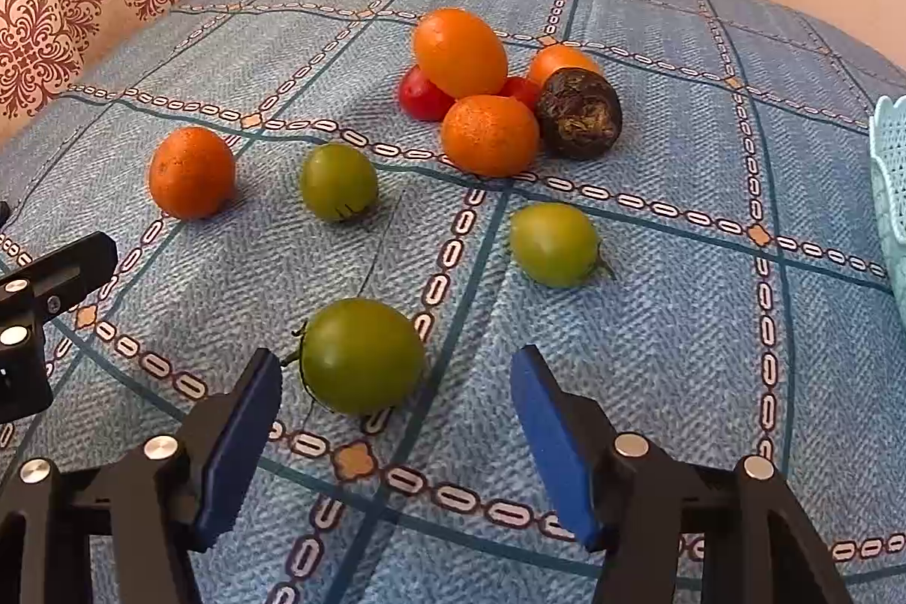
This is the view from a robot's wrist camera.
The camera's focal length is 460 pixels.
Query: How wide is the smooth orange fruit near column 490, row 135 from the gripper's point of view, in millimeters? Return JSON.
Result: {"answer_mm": 38}
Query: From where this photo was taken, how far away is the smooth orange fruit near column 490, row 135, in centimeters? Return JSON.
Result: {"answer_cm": 16.8}
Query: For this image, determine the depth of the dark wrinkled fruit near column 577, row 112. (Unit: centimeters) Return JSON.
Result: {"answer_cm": 17.6}
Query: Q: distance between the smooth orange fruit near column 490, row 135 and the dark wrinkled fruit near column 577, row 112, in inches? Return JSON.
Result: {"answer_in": 1.7}
